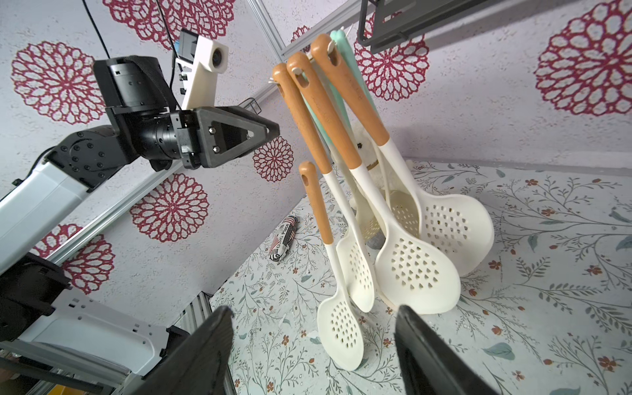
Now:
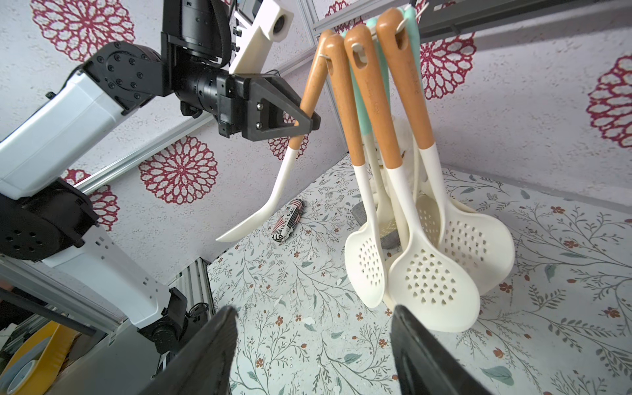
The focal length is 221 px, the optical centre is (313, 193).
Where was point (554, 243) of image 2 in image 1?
[533, 214]
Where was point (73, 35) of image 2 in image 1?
[54, 98]
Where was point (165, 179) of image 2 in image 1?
[157, 219]
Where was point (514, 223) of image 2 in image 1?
[494, 201]
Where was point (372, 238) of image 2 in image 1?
[356, 241]
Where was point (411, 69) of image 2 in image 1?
[350, 80]
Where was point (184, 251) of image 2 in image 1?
[185, 287]
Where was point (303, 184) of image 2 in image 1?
[294, 201]
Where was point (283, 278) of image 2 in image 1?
[284, 296]
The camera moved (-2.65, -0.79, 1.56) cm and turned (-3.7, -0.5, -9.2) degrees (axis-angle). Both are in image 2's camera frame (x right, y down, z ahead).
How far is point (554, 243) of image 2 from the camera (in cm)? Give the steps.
Same point in image 1: (533, 214)
Lens distortion: small
Without the rotation = (533, 214) rotated by (3.7, 0.5, 9.2) degrees = (530, 235)
Shift in x = 530 - 554 = -24 px
Pixels from centre = 530 - 313 = 217 px
Depth = (focal length · move right - pixels from centre · move ahead) / shift = (221 · (-2.65) - 217 · 1.56) / (-24) = (-585.65 - 338.52) / (-24) = -924.17 / (-24) = 38.5 cm
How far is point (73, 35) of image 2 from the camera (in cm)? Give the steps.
Same point in image 1: (54, 98)
Lens distortion: small, but non-square pixels can throw off triangulation
Depth by eye ≈ 49.3 cm
